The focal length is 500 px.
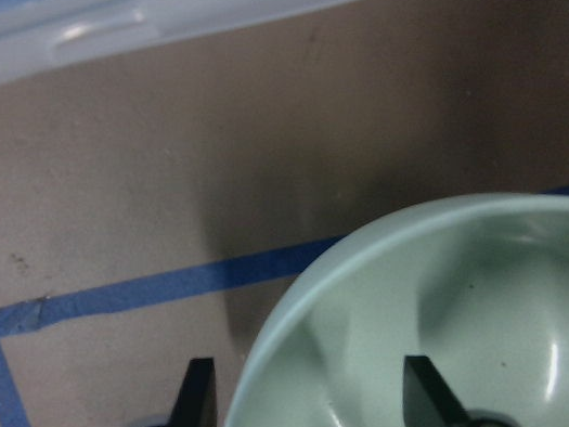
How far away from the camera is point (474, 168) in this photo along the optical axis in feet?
0.53

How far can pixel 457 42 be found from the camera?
15.1cm

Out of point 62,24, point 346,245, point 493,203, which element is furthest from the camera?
point 346,245

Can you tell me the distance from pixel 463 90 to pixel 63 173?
0.12m

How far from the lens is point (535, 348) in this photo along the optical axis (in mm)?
174

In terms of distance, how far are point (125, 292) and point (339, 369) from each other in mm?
75

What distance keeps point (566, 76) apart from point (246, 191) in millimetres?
105

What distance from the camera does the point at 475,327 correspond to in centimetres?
17.2

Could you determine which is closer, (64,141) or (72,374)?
(64,141)

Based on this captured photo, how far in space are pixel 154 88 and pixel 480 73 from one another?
0.10 m

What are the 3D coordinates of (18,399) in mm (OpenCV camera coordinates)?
(-90, 63, 171)

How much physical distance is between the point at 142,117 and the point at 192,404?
8.2 cm

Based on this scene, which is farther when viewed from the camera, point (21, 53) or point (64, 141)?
point (64, 141)

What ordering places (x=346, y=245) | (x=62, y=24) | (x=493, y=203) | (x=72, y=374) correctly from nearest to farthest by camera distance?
(x=62, y=24), (x=493, y=203), (x=346, y=245), (x=72, y=374)

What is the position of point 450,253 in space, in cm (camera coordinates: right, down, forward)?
(5.3, 1.3, 16.3)

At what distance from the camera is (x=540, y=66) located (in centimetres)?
15.4

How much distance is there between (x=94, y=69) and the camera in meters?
0.14

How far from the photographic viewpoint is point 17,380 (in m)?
0.17

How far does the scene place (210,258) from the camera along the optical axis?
0.533ft

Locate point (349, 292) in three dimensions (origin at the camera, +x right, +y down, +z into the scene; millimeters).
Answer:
(21, 25, 164)

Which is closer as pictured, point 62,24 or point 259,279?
point 62,24

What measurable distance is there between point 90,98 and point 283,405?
109 mm

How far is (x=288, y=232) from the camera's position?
6.38 inches
